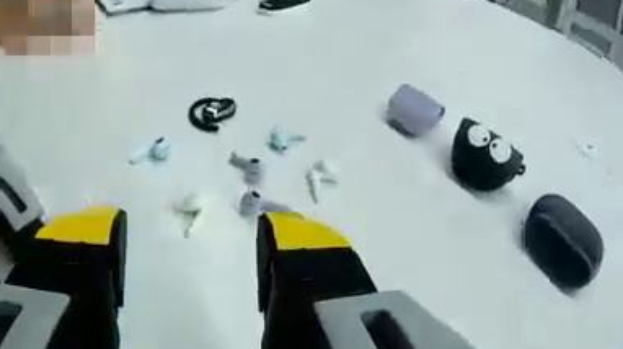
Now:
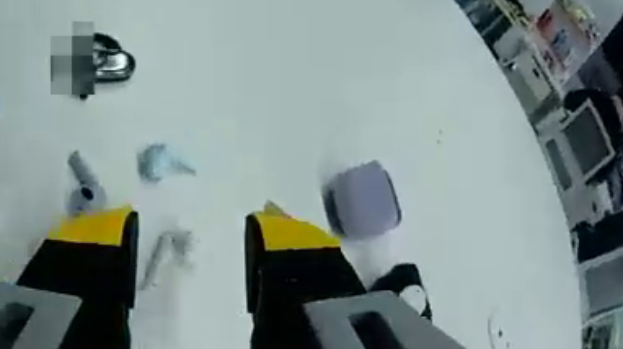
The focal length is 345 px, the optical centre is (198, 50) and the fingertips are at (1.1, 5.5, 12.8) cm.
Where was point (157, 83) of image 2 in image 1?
[253, 108]
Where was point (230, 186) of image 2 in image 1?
[329, 136]
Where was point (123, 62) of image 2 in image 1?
[228, 106]
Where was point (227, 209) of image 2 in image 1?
[337, 148]
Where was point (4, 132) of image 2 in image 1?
[178, 164]
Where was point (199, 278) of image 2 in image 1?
[341, 187]
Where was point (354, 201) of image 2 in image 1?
[407, 112]
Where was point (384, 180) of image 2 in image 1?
[418, 92]
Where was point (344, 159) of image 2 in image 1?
[389, 99]
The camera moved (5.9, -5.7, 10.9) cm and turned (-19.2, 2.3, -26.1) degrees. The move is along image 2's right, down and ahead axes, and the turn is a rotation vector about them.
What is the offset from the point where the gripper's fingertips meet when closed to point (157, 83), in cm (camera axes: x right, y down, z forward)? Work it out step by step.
Match in image 1: (253, 108)
Lens distortion: small
With the camera's turn undone = (253, 108) rotated by (19.2, -2.3, 26.1) degrees = (234, 10)
Shift in x = 234 - 157 = 77 px
Pixels from centre = 234 - 198 = 36 px
Depth = (focal length * move right - pixels from centre * move ahead) / shift = (345 * 5.9 - 36 * 10.9) / 77 = (2035.5 - 392.4) / 77 = 1643.1 / 77 = 21.3 cm
Right of the camera = (x - centre x) * depth / focal length = (157 - 198) * 21.3 / 345 = -2.5 cm
Down from the camera = (y - centre y) * depth / focal length = (83 - 50) * 21.3 / 345 = 2.0 cm
Offset = (right, down, depth) - fingertips = (-2.5, 2.0, 21.3) - (1.1, 5.5, 12.8) = (-3.6, -3.5, 8.5) cm
Between the fingers? no
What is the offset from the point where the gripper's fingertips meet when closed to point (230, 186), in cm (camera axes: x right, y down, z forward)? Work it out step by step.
Match in image 1: (329, 136)
Lens distortion: small
With the camera's turn undone = (329, 136) rotated by (19.2, -2.3, 26.1) degrees = (285, 65)
Shift in y = 65 - 186 = -121 px
Pixels from centre = 65 - 50 = 15 px
Depth = (focal length * move down - pixels from centre * move ahead) / shift = (345 * (-5.7) - 15 * 10.9) / (-121) = (-1966.5 - 163.5) / (-121) = -2130 / (-121) = 17.6 cm
Right of the camera ≈ 1.8 cm
Down from the camera ≈ 7.4 cm
Offset = (right, down, depth) - fingertips = (1.8, 7.4, 17.6) - (1.1, 5.5, 12.8) = (0.7, 1.9, 4.8) cm
Between the fingers? no
